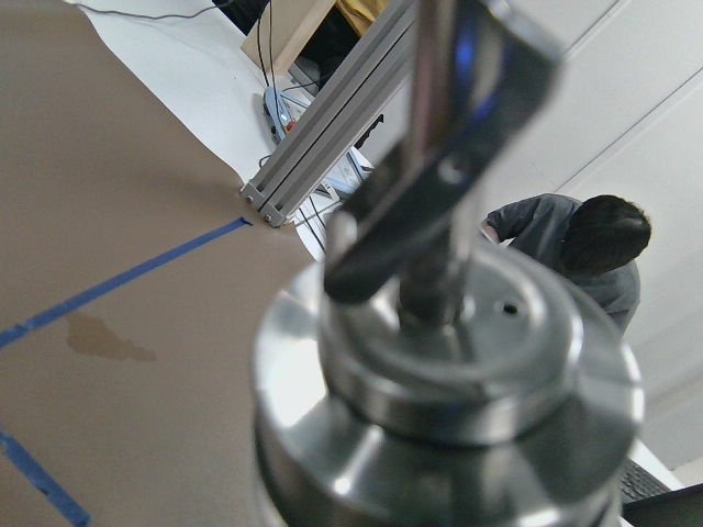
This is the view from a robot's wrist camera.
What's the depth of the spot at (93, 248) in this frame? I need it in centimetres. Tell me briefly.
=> From the viewpoint of this photo, the spot at (93, 248) is 40.6 centimetres away.
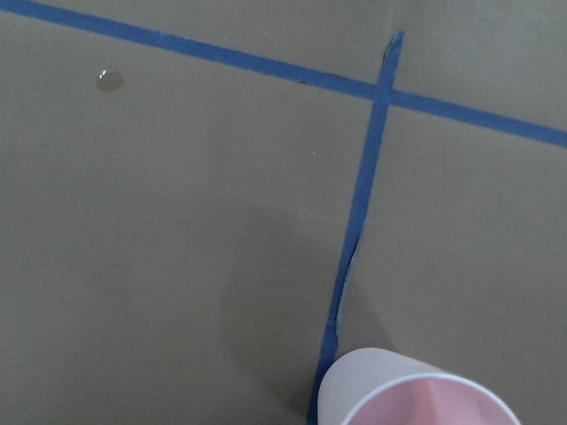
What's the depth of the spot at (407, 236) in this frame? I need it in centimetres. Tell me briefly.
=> From the viewpoint of this photo, the spot at (407, 236) is 24.1 centimetres away.
